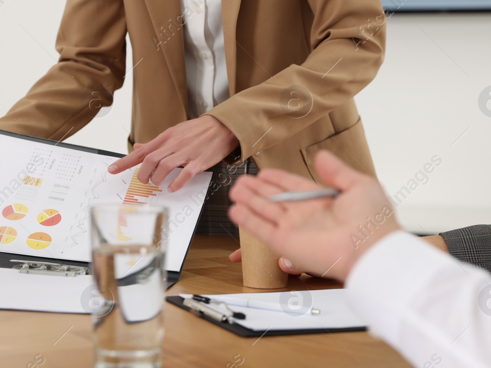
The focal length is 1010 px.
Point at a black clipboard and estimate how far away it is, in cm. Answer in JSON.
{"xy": [11, 257], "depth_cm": 123.2}
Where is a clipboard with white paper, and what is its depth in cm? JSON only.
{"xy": [60, 202], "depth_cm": 128.2}
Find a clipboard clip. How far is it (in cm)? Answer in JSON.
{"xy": [49, 268], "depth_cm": 120.4}
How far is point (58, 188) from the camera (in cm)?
129.2
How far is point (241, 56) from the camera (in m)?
1.510
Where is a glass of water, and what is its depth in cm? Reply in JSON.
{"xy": [127, 287], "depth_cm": 85.1}
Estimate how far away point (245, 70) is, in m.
1.521
